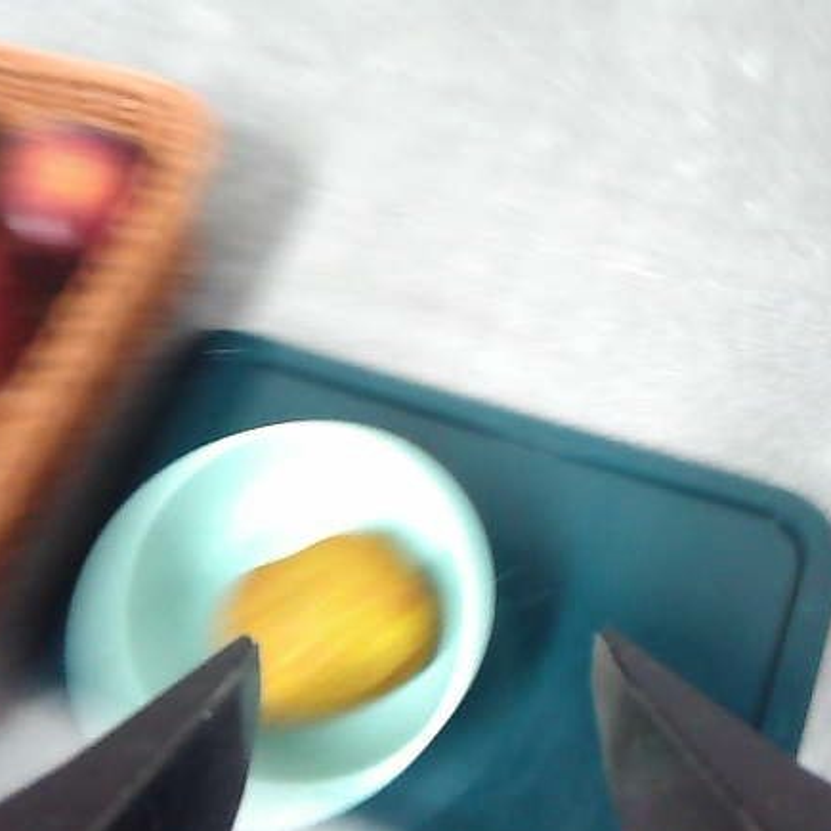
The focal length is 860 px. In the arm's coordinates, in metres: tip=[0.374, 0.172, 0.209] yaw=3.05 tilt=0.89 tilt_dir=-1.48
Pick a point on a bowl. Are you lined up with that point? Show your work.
Bowl: pixel (169, 572)
Where the gripper would land if lowered vertically: (537, 807)
Offset right in the picture ≈ -0.113 m
Offset up in the picture ≈ 0.068 m
Picture right, in the arm's axes = (cos(yaw), sin(yaw)) = (cos(3.05), sin(3.05)) = (-0.996, 0.091)
Picture up, in the arm's axes = (-sin(yaw), cos(yaw)) = (-0.091, -0.996)
Move = offset right * picture right + offset up * picture up = -0.113 * (-0.996, 0.091) + 0.068 * (-0.091, -0.996) = (0.106, -0.078) m
Target = tip + move = (0.374, 0.172) + (0.106, -0.078) = (0.480, 0.094) m
Length of the move = sqrt(0.106^2 + (-0.078)^2) = 0.132 m
Lined up (within 0.02 m)? 0.132 >= 0.02, so no
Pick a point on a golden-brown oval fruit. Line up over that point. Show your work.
Golden-brown oval fruit: pixel (331, 623)
Where the gripper would land if lowered vertically: (537, 807)
Offset right in the picture ≈ -0.054 m
Offset up in the picture ≈ 0.046 m
Picture right, in the arm's axes = (cos(yaw), sin(yaw)) = (cos(3.05), sin(3.05)) = (-0.996, 0.091)
Picture up, in the arm's axes = (-sin(yaw), cos(yaw)) = (-0.091, -0.996)
Move = offset right * picture right + offset up * picture up = -0.054 * (-0.996, 0.091) + 0.046 * (-0.091, -0.996) = (0.050, -0.051) m
Target = tip + move = (0.374, 0.172) + (0.050, -0.051) = (0.424, 0.121) m
Length of the move = sqrt(0.050^2 + (-0.051)^2) = 0.071 m
Lined up already (within 0.02 m)? 0.071 >= 0.02, so no
